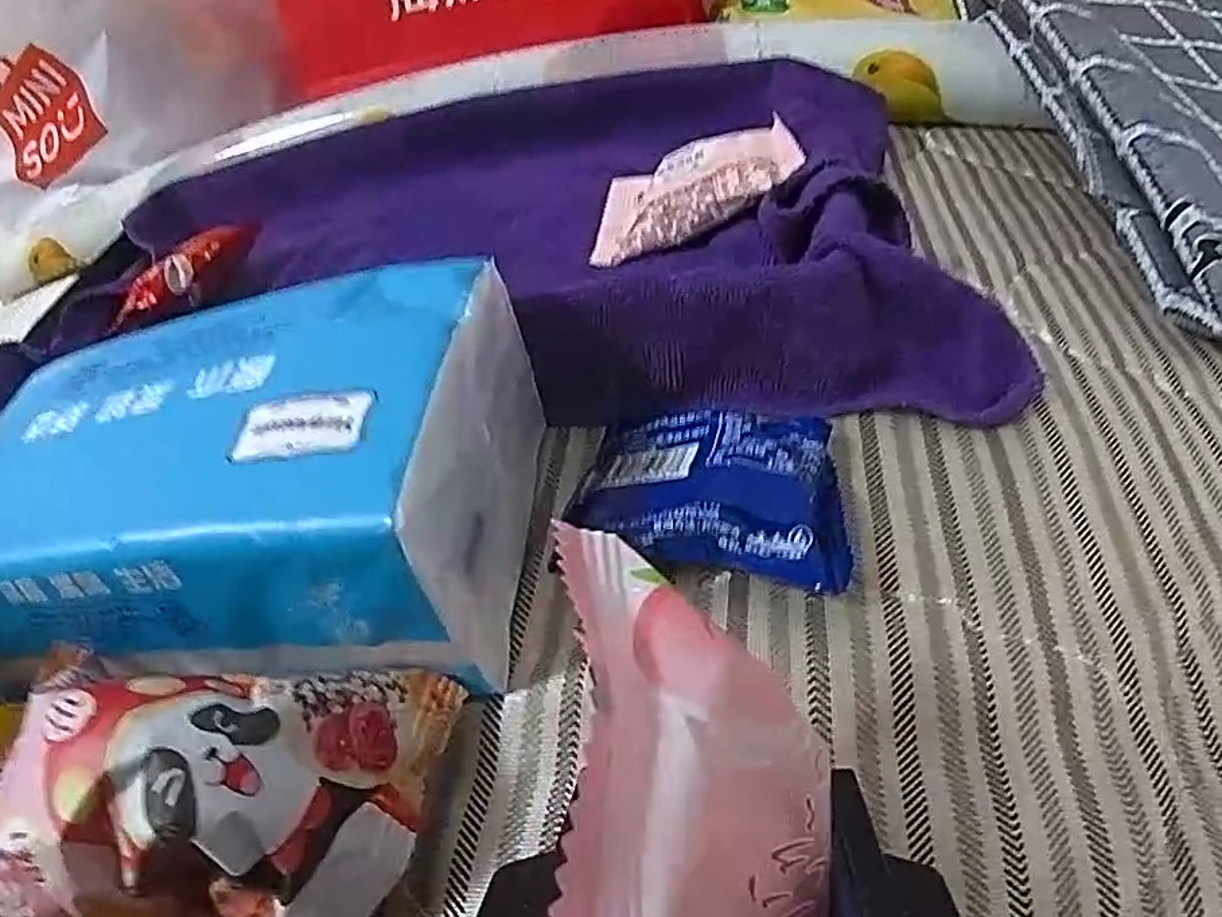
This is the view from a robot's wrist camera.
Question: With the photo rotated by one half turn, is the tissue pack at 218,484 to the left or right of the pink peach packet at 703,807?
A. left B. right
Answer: B.

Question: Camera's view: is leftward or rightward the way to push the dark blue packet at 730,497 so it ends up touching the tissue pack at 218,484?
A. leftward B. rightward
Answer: A.

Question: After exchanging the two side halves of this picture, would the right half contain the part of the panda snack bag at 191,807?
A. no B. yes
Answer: B.

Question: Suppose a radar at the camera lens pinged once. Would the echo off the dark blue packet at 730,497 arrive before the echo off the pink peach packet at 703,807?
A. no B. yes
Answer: A.

